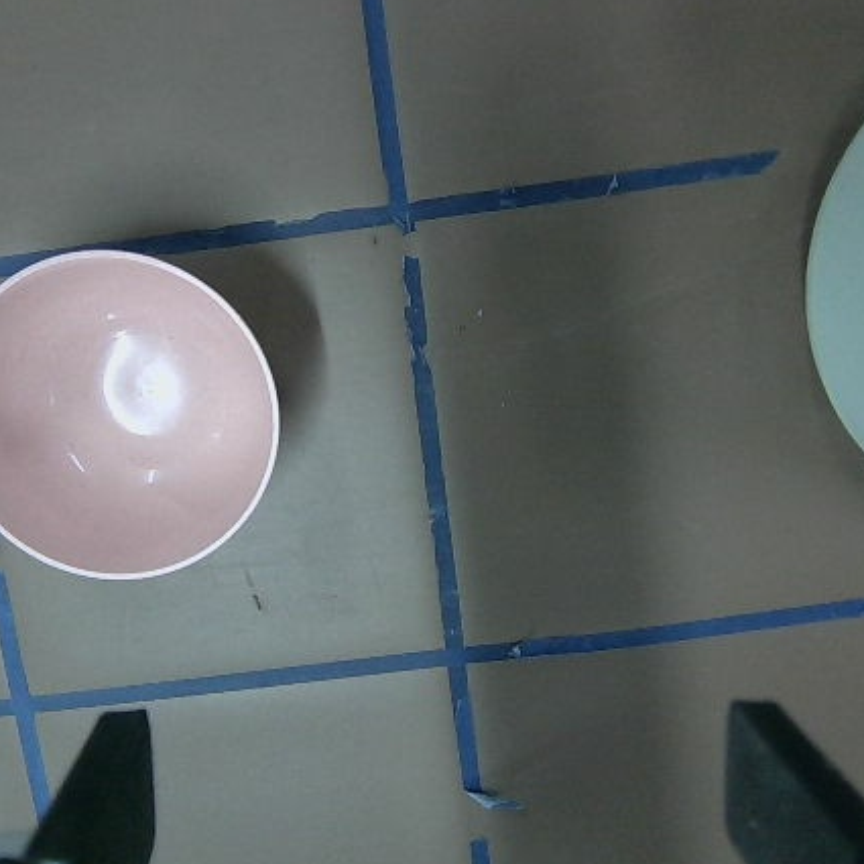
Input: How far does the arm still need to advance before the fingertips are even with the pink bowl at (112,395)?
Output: It's 31.9 centimeters.
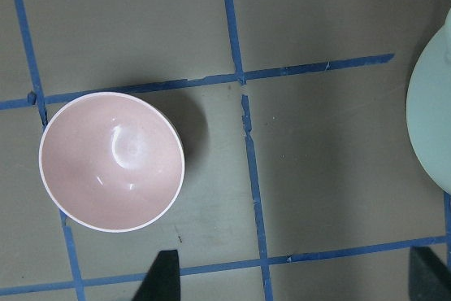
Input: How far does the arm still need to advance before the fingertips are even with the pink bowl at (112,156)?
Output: It's 28.6 centimeters.
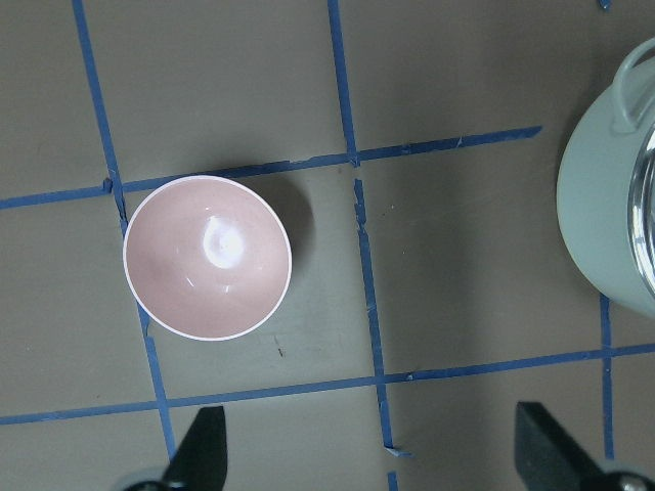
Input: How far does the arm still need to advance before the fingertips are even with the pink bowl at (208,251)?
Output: It's 32.0 centimeters.
